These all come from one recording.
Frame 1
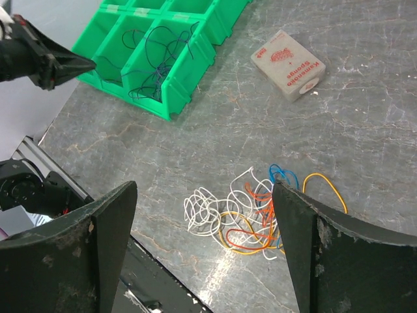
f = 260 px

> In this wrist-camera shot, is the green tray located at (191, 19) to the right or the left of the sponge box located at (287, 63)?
left
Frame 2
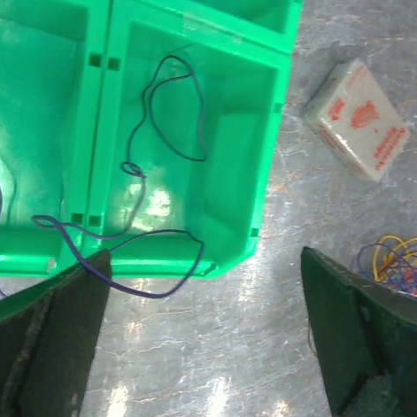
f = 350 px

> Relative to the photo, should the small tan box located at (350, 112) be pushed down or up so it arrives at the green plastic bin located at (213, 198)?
down
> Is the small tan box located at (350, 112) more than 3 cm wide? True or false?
true
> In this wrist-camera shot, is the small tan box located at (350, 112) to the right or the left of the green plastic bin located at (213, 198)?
right
